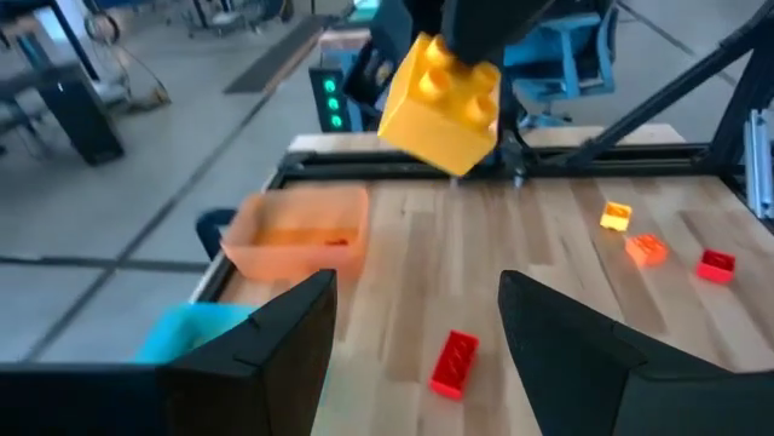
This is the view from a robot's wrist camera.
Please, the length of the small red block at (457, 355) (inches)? 2.6 in
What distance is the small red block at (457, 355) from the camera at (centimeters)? 40.5 cm
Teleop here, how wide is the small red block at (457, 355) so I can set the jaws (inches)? 1.2 in
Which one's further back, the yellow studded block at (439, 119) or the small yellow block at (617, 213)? The small yellow block
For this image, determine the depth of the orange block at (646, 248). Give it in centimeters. 49.3 cm
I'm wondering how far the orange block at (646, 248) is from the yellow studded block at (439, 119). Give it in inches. 19.5 in
